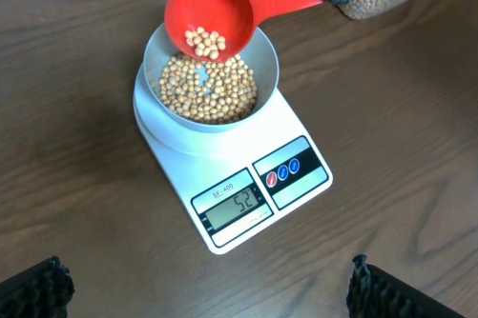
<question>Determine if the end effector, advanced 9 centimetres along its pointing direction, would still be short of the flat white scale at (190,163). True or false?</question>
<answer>true</answer>
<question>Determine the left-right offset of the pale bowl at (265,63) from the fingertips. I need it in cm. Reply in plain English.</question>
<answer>For the fingers to line up with the pale bowl at (265,63), the hand should shift 5.1 centimetres to the right.</answer>
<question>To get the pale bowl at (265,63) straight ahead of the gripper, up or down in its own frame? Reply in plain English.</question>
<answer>For pointing at the pale bowl at (265,63), the required vertical shift in gripper coordinates is up.</answer>
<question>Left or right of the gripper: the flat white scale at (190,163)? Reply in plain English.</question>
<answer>Relative to the gripper, the flat white scale at (190,163) is on the left.</answer>
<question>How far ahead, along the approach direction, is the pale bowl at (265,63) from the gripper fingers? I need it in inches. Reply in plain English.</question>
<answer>Depth-wise, along the approach, the pale bowl at (265,63) lies in front of the fingers by 9.4 inches.</answer>
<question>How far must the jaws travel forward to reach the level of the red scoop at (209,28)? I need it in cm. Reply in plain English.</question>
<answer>The red scoop at (209,28) lies ahead of the gripper tips, along the gripper axis, by 18.5 centimetres.</answer>
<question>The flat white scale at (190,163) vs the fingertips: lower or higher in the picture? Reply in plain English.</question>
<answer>The flat white scale at (190,163) is higher in the picture.</answer>
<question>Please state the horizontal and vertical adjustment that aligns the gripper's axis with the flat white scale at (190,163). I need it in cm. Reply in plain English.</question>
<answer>The in-plane displacement from the gripper axis to the flat white scale at (190,163) amounts to 2.1 centimetres to the left and 5.6 centimetres down.</answer>
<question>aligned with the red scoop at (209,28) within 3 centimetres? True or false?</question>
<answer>false</answer>
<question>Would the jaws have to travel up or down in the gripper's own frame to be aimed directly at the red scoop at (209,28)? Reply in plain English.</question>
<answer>In the gripper's own frame, the vertical direction toward the red scoop at (209,28) is up.</answer>
